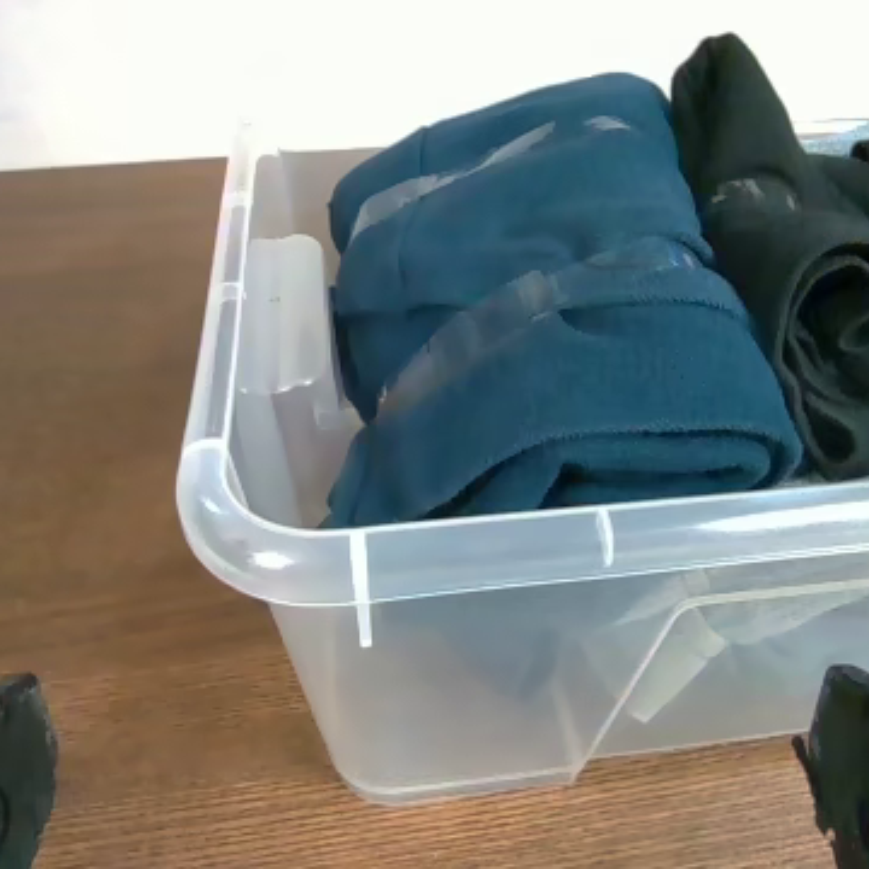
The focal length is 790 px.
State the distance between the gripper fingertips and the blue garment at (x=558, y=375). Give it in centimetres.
Roughly 10.7 centimetres
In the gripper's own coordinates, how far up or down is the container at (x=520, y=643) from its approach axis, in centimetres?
4.4 centimetres down
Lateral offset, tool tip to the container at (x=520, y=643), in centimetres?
1.8 centimetres right
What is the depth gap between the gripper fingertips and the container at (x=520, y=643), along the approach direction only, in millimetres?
Roughly 64 millimetres
